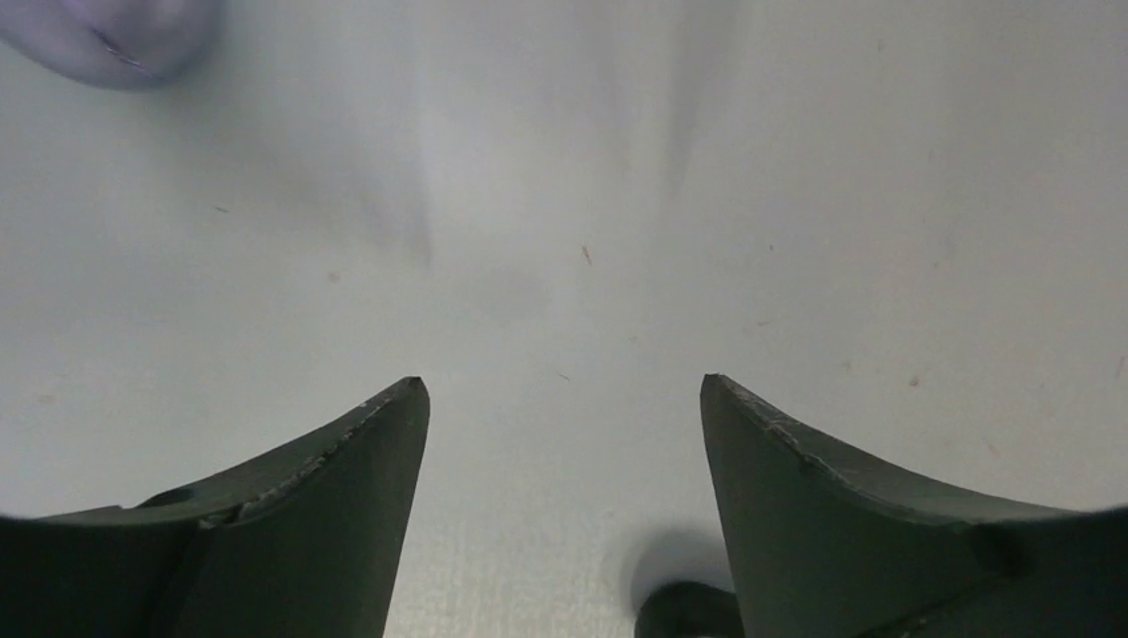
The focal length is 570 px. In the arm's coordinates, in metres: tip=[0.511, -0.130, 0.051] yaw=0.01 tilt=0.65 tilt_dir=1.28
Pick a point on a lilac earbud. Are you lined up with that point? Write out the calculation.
Lilac earbud: at (115, 43)
Spot straight below the gripper: (539, 351)
Error right in the picture ≈ -0.103 m
Error up in the picture ≈ 0.088 m
Picture right, in the arm's axes = (cos(yaw), sin(yaw)) = (cos(0.01), sin(0.01)) = (1.000, 0.010)
Picture up, in the arm's axes = (-sin(yaw), cos(yaw)) = (-0.010, 1.000)
Move = error right × picture right + error up × picture up = -0.103 × (1.000, 0.010) + 0.088 × (-0.010, 1.000) = (-0.104, 0.087) m
New position = tip + move = (0.511, -0.130) + (-0.104, 0.087) = (0.407, -0.043) m
Length of the move = √((-0.104)² + 0.087²) = 0.136 m
Lined up (within 0.02 m)? 0.136 ≥ 0.02, so no
